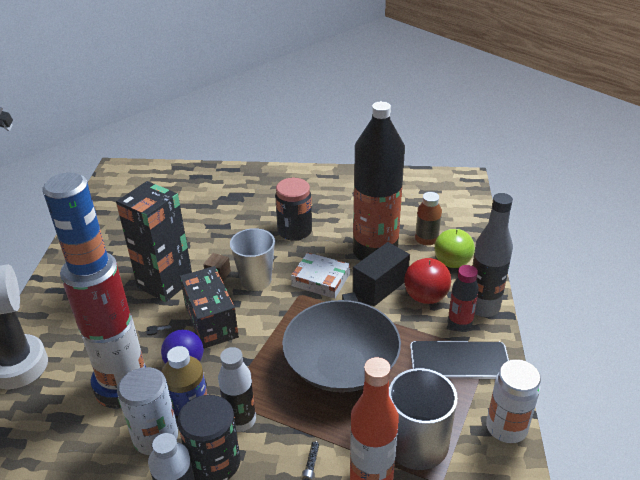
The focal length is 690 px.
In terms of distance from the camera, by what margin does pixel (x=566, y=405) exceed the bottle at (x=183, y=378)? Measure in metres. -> 1.112 metres
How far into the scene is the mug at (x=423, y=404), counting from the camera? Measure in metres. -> 1.007 metres
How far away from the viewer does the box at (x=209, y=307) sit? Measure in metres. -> 1.120 metres
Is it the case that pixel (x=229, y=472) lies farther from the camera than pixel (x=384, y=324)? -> No
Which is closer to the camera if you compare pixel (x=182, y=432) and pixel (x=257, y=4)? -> Pixel (x=182, y=432)
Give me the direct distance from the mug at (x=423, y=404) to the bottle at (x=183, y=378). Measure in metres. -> 0.350 metres
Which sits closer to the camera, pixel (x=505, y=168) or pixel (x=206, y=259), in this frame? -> Pixel (x=206, y=259)
